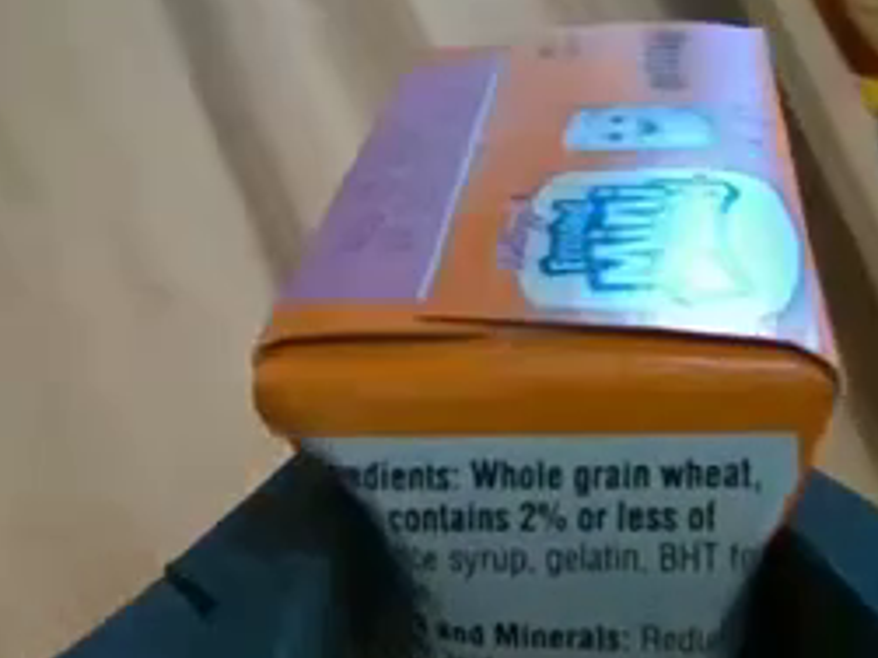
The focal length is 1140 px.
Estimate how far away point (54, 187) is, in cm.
25.5
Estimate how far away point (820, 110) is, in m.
0.39
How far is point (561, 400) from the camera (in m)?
0.08
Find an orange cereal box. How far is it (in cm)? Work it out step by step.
Position in the image: (557, 320)
Endpoints: (337, 470), (806, 470)
Size in pixels = 806 - 337 = 469 px
Physical size: about 3.4 cm
Depth = focal length * physical size / size in pixels = 1140 * 3.4 / 469 = 8.3 cm
